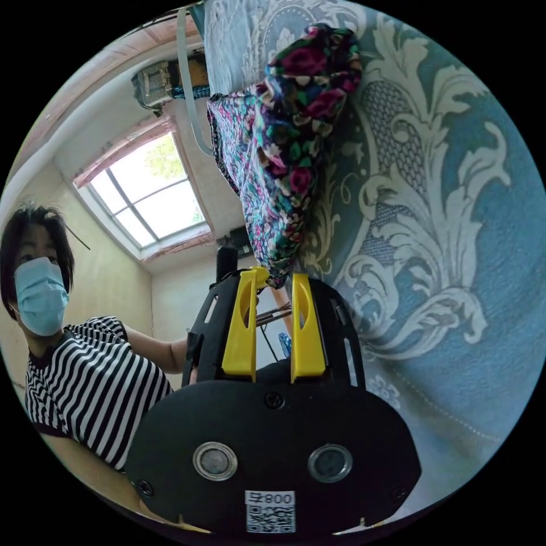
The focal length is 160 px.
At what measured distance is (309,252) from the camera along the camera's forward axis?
15.3 centimetres

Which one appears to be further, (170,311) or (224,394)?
(170,311)

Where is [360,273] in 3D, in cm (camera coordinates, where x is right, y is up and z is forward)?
(5.7, 0.3, 9.2)

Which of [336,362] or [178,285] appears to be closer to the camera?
[336,362]

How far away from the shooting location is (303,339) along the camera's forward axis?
0.071m

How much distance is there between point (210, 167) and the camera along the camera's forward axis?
1849 millimetres

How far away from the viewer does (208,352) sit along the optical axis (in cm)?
6.5

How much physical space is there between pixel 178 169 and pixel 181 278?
2.254 m

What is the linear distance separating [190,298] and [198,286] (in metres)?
0.312

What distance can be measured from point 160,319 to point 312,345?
381.1cm

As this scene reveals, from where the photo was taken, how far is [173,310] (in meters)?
2.971

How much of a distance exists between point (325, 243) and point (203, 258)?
3.679 m

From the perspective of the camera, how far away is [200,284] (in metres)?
3.194

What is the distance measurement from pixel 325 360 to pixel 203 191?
272.9cm

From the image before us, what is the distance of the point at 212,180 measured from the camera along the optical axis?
6.671 feet

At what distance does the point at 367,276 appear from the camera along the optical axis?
0.284 ft

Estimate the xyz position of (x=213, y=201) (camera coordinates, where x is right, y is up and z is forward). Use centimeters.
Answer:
(-96.6, 129.0, 238.8)

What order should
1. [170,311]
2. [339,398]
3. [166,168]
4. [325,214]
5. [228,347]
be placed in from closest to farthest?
[339,398] < [228,347] < [325,214] < [166,168] < [170,311]

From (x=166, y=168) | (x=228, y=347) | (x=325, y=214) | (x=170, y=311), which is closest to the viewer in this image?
(x=228, y=347)

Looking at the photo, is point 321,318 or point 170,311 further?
point 170,311

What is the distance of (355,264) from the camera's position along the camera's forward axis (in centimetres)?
9.4

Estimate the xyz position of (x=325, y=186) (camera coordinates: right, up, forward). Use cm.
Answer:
(3.7, 6.2, 9.3)

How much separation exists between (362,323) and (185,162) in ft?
8.272
